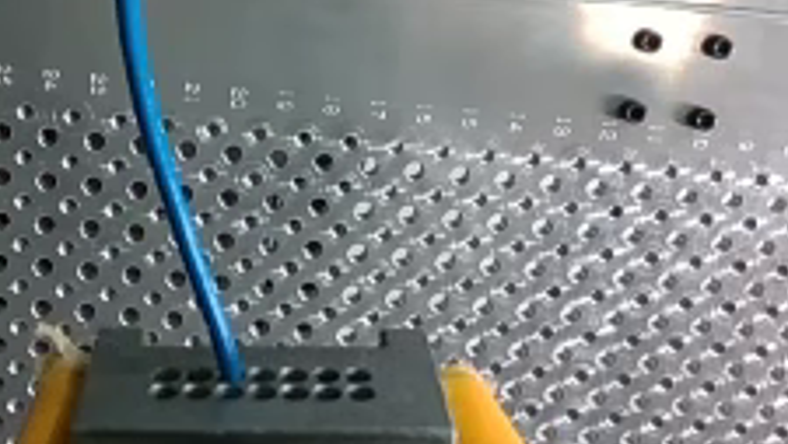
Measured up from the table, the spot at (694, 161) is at 0 mm.
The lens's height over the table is 444 mm.
